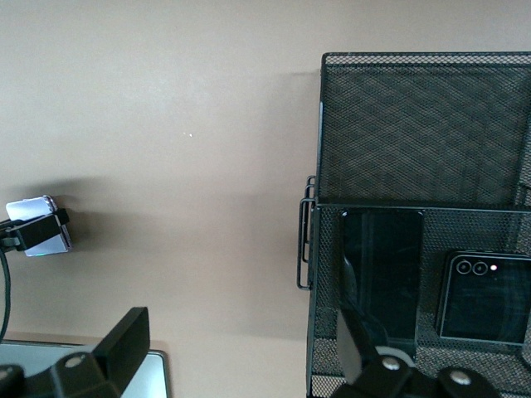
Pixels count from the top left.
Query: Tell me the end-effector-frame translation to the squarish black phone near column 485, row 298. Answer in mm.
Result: Right by 206 mm, down by 42 mm, forward by 113 mm
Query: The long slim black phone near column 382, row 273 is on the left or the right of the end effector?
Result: Right
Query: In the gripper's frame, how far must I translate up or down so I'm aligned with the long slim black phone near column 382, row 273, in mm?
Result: Down by 22 mm
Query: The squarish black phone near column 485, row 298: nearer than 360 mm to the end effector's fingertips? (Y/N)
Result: Y
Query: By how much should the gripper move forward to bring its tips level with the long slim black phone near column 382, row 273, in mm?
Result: About 125 mm
